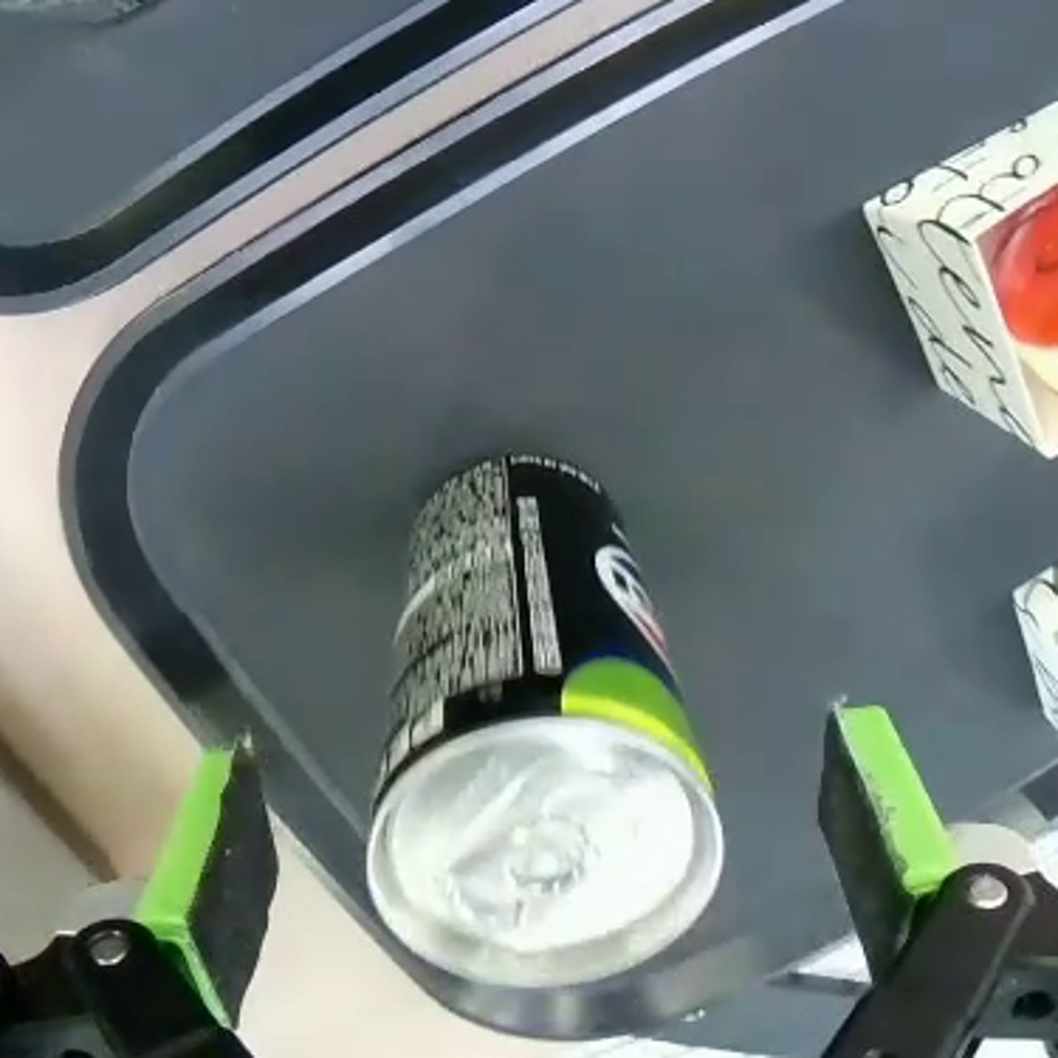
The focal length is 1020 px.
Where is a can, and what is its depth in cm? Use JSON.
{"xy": [545, 847], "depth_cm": 14.1}
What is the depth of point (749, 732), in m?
0.27
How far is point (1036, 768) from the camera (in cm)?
28.4
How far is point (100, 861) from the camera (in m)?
0.28
